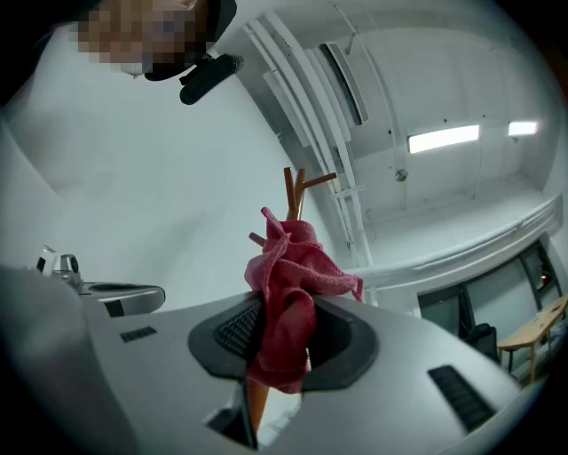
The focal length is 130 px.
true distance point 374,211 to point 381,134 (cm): 126
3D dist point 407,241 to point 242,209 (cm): 223
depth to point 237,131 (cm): 62
